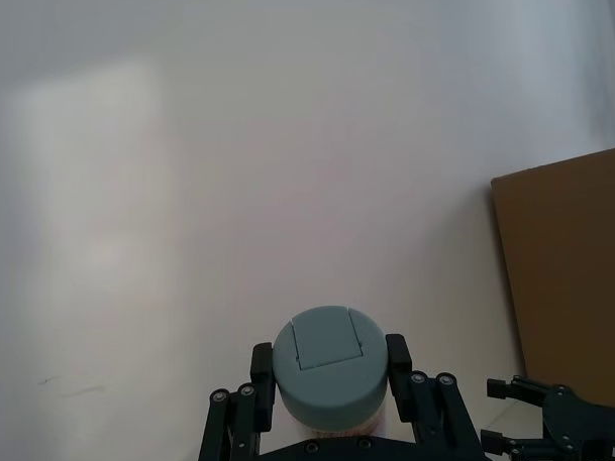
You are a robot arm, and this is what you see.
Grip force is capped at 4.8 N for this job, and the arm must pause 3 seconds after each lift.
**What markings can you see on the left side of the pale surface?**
There are a few faint, thin dark streaks near the lower left.

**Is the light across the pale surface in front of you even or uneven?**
Uneven, with soft shadows

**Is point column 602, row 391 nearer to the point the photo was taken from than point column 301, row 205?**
no

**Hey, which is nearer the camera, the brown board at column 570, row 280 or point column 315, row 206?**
point column 315, row 206

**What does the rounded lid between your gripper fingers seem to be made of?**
Plastic

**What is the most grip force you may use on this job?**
4.8 N

